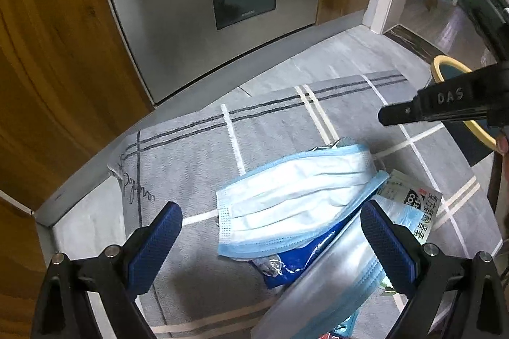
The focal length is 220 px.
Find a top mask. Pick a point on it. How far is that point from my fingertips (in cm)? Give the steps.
Where the fingertips would meet: at (268, 201), depth ≈ 13.1 cm
Top mask: at (272, 210), depth ≈ 21.1 cm
Forward = object depth − fingertip depth = 21.1 − 13.1 = 8.0 cm
Right of the fingertips ≈ 0.4 cm
Down from the fingertips ≈ 3.1 cm
Distance = √(forward² + right² + down²) = √(8.0² + 0.4² + 3.1²) = 8.6 cm
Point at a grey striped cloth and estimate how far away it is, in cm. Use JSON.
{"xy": [204, 301], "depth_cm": 17.5}
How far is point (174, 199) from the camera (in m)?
0.235
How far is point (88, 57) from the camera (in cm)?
27.9
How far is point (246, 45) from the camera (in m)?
0.566
